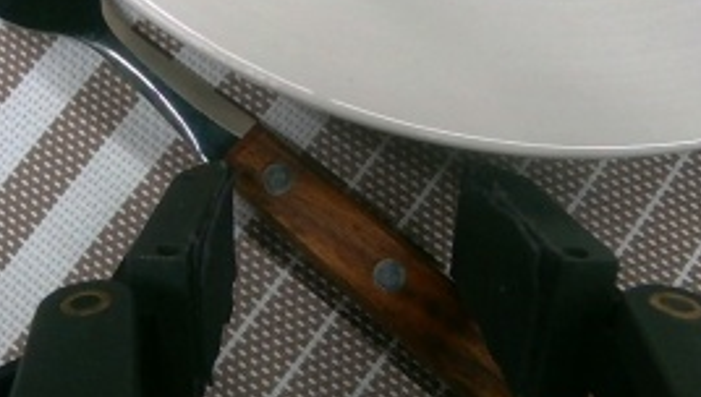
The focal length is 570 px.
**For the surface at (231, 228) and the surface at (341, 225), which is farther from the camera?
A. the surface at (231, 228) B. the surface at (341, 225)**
B.

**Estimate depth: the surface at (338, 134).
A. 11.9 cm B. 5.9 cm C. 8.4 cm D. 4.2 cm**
A.

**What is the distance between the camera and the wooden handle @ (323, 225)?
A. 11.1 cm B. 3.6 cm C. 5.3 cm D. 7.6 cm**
A.

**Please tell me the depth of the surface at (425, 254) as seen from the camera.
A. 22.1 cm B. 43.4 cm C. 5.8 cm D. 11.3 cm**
D.

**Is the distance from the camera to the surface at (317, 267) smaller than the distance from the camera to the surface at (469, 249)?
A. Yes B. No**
B.

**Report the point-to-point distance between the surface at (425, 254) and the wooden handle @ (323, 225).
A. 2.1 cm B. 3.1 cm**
A.

